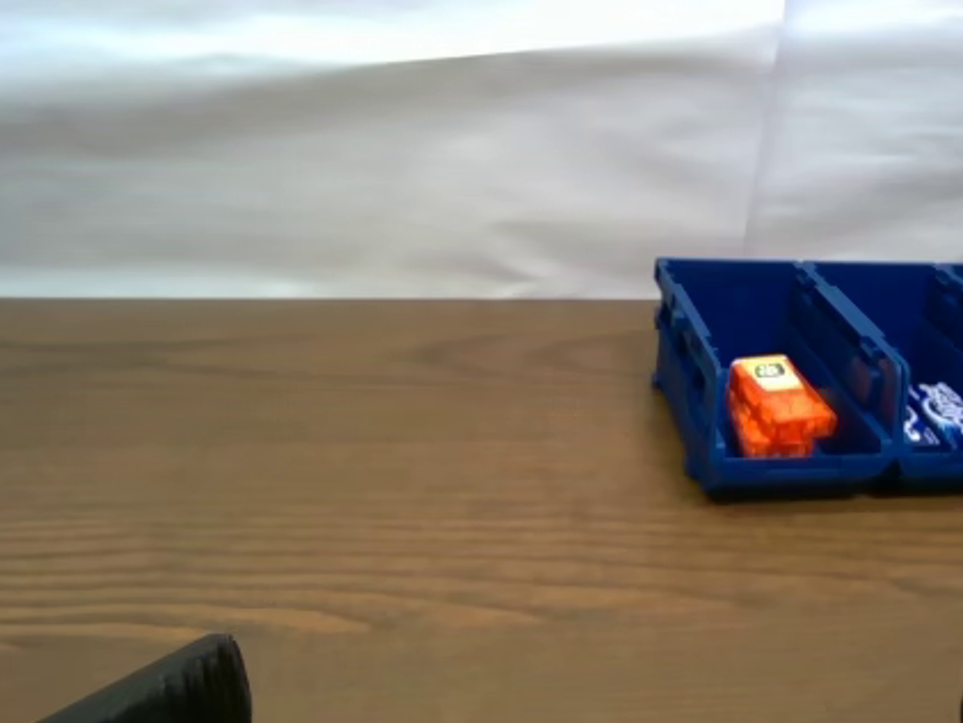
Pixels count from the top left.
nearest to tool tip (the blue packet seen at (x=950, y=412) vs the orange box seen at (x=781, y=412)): The orange box.
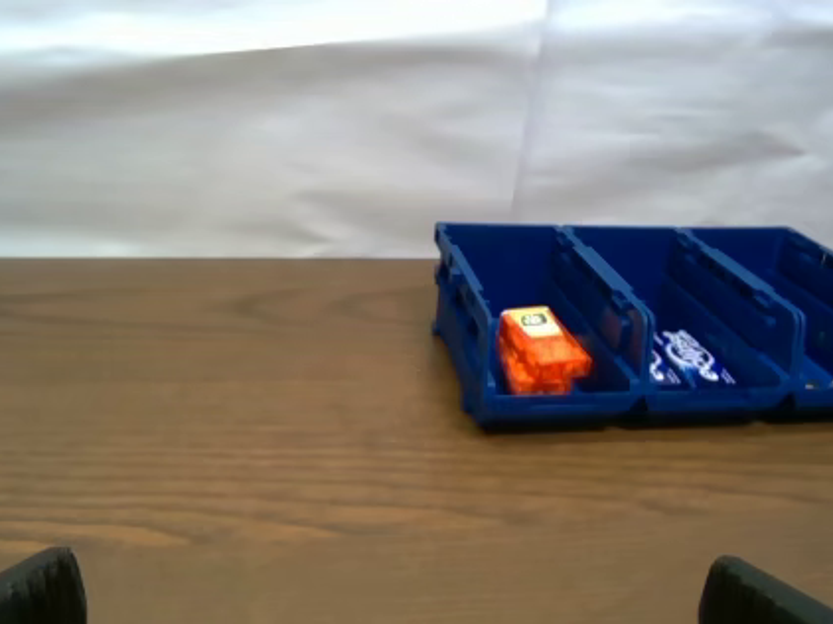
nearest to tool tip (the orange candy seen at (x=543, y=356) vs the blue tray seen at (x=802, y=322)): The orange candy.
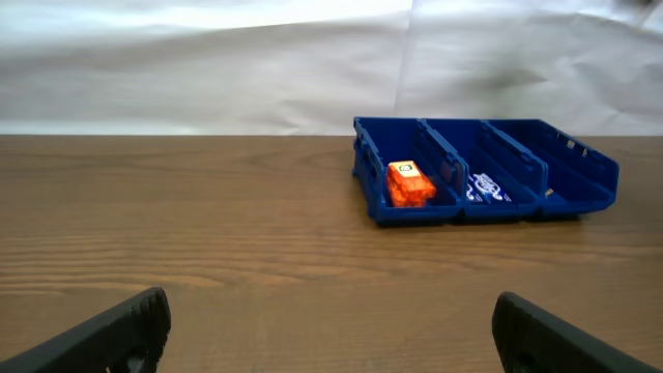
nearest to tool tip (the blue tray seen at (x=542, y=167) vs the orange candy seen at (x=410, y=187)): The orange candy.
